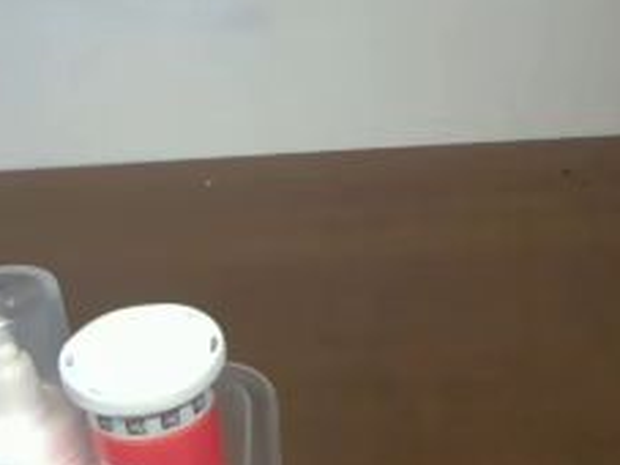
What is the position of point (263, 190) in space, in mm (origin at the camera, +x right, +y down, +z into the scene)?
(-29, -28, 592)

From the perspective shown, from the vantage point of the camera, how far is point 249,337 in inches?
17.46

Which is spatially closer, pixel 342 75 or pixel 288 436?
pixel 288 436

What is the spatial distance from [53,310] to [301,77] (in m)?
0.43

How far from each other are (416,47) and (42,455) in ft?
1.50

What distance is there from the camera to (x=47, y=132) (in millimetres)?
644

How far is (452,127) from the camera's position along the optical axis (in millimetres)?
627

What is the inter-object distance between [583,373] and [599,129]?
0.28 meters

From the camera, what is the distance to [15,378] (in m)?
0.20

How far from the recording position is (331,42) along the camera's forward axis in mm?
604

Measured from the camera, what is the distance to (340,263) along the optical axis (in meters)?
0.50

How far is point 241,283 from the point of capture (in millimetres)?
490

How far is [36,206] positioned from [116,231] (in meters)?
0.08

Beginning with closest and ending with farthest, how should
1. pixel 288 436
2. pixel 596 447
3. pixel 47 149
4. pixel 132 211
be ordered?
pixel 596 447
pixel 288 436
pixel 132 211
pixel 47 149

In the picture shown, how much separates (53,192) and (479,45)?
0.31 metres

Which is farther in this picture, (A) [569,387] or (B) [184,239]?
(B) [184,239]

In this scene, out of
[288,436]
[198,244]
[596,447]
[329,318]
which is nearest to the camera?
[596,447]

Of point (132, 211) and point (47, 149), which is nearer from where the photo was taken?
point (132, 211)

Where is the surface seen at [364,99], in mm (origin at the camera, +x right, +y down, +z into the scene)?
(39, -93, 622)

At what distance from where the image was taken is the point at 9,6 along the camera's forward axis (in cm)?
60.4

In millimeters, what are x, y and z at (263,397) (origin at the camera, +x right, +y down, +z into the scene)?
(-12, 44, 238)

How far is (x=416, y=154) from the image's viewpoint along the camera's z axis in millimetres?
620

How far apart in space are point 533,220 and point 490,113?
0.408 feet
